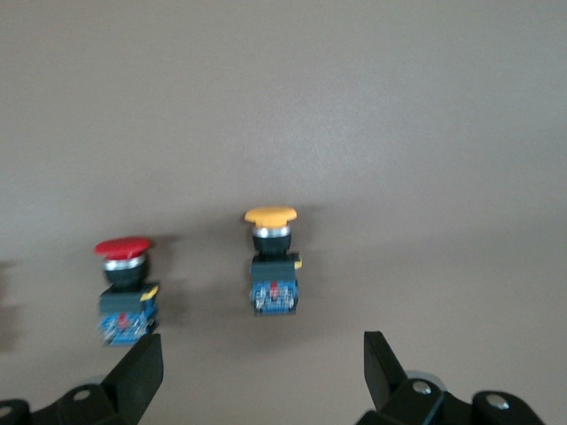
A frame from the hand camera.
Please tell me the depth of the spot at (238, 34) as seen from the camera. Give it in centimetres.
Close to 26.5 centimetres.
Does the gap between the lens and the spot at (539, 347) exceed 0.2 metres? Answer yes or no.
yes
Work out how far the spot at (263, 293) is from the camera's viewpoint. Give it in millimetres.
That's 259 millimetres.
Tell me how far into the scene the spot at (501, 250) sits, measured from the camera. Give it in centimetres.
Looks like 28.4 centimetres.
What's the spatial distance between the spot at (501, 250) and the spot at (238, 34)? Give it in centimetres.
27.6 centimetres
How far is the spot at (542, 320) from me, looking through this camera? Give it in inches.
Roughly 11.4 inches.
